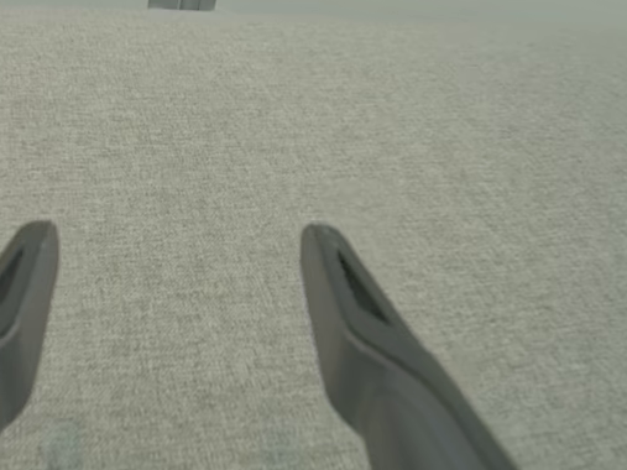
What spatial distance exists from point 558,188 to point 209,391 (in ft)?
0.569

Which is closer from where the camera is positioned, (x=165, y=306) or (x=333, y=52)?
(x=165, y=306)

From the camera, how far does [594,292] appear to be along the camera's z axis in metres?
0.218

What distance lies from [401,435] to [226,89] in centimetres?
20.8

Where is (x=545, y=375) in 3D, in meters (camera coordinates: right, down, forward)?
(0.061, 0.038, 0.186)

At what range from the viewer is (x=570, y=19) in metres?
0.837

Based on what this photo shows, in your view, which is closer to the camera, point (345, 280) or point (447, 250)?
point (345, 280)

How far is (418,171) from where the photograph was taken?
244 millimetres

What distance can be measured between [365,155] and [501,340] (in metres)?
0.087

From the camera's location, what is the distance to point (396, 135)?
260mm

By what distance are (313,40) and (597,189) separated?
5.98 inches

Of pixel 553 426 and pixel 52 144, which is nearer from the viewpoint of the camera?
pixel 553 426

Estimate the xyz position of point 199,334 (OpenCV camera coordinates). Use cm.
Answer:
(-3.0, 2.6, 15.8)

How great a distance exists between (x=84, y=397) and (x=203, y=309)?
0.041 m

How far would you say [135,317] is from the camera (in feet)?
0.509

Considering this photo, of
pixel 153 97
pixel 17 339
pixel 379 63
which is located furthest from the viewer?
pixel 379 63

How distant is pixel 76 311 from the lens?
0.151 m

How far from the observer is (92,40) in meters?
0.271

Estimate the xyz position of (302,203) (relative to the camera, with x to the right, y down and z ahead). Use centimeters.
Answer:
(-0.4, -1.1, 21.0)

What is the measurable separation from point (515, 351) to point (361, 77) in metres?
0.160

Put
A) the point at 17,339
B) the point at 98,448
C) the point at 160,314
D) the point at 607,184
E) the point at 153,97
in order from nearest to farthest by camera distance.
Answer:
1. the point at 17,339
2. the point at 98,448
3. the point at 160,314
4. the point at 153,97
5. the point at 607,184

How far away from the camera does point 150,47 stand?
27.7cm

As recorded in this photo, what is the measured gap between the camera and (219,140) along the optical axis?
225 millimetres
